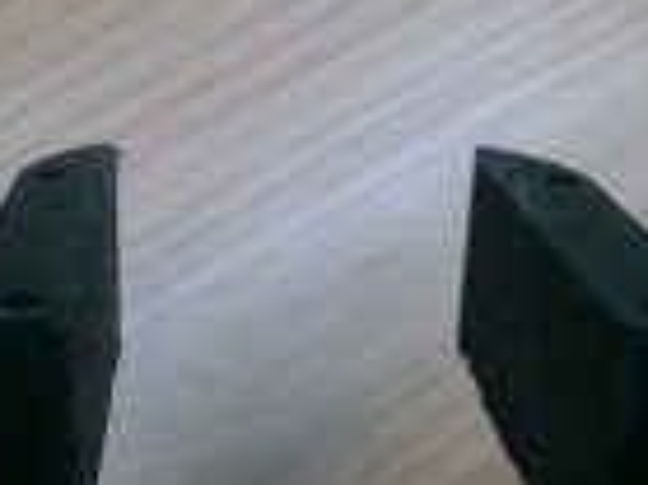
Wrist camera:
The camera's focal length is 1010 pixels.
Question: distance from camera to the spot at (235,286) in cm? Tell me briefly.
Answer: The spot at (235,286) sits about 15 centimetres away.

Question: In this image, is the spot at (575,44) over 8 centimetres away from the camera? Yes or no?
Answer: yes

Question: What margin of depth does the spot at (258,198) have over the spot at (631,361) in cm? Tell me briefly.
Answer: 8 centimetres more distance.

